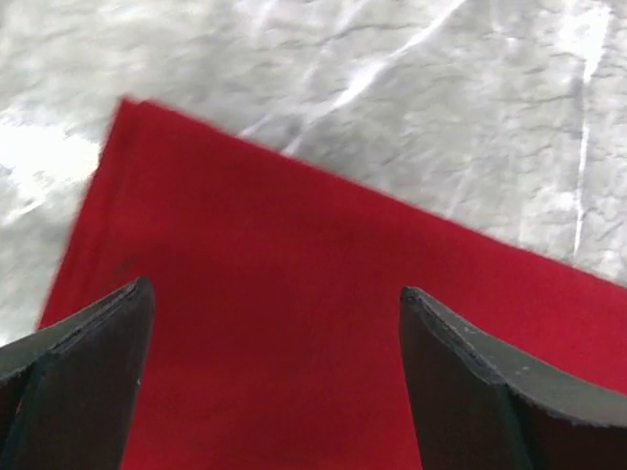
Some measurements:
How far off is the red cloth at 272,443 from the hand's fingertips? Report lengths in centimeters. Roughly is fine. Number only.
8
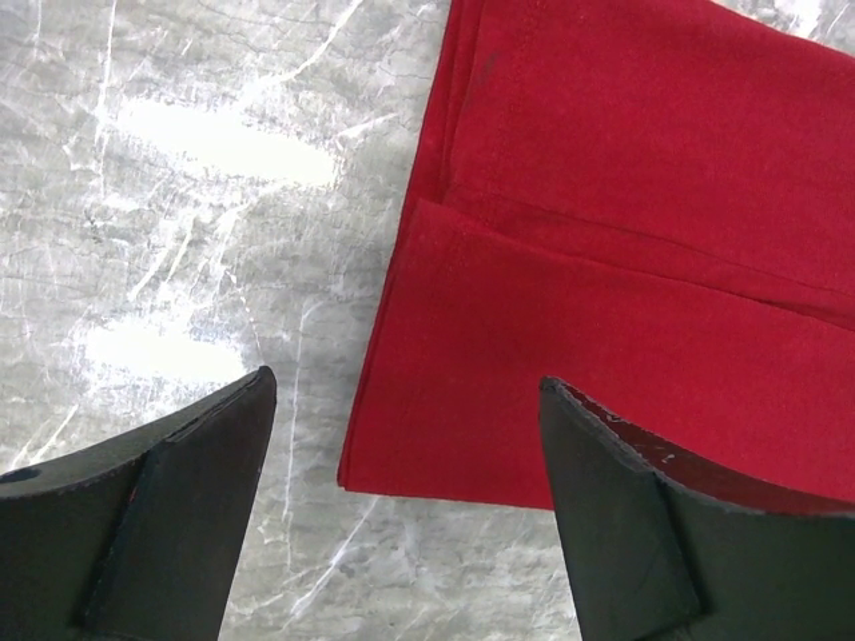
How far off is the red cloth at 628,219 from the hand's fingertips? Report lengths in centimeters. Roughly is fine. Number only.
15
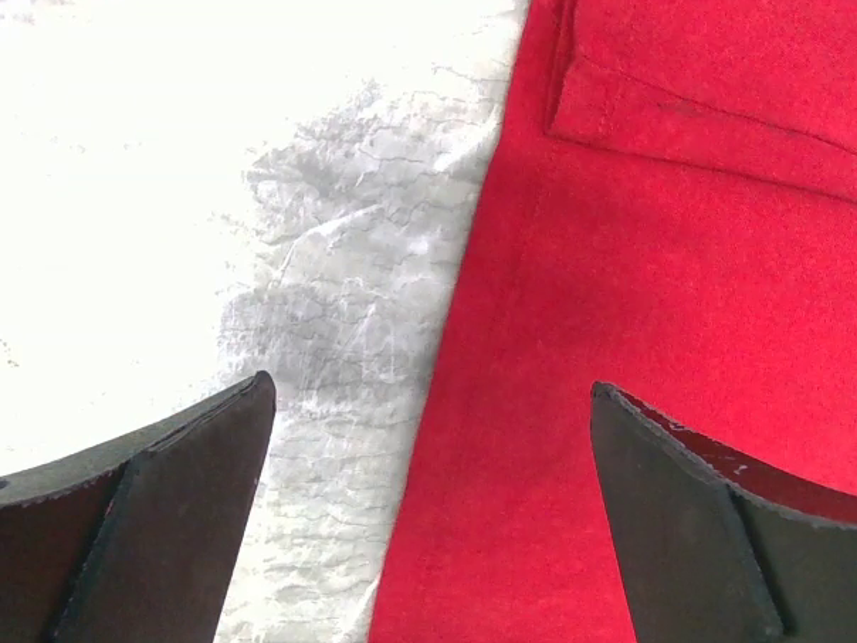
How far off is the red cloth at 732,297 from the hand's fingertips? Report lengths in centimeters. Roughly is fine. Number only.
14
